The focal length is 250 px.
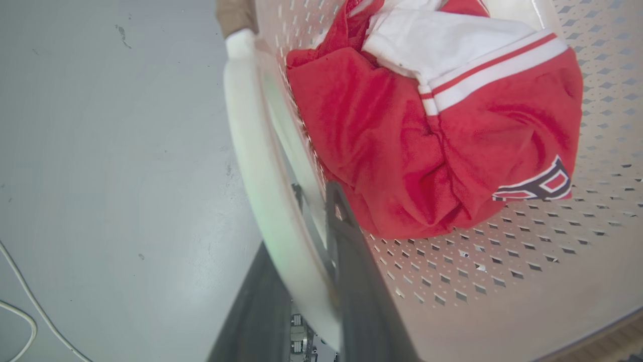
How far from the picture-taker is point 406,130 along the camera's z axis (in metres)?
0.196

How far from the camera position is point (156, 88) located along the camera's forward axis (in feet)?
1.204

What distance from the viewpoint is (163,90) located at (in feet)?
1.205
